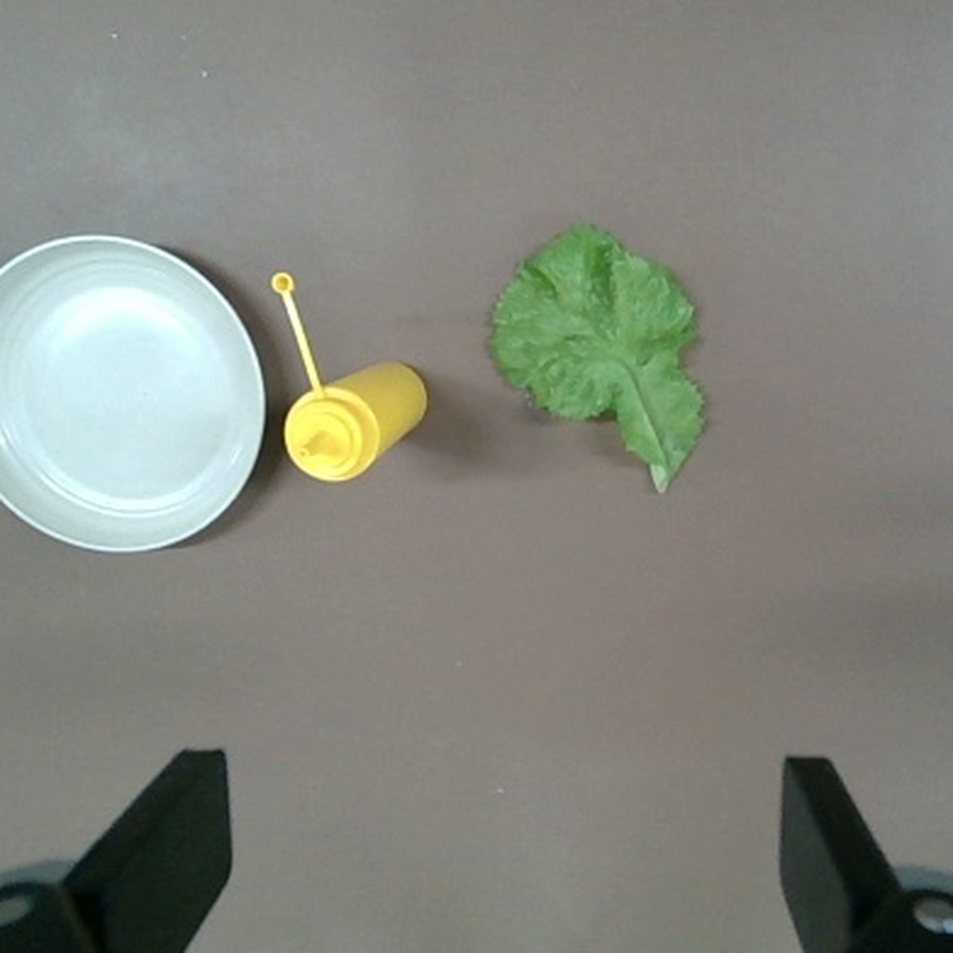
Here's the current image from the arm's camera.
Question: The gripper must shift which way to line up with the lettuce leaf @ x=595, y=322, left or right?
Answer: right

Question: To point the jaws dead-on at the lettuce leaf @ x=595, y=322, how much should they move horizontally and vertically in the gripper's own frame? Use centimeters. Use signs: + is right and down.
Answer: [2.6, -8.0]

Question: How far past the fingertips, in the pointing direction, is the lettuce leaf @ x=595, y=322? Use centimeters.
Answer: 42.5

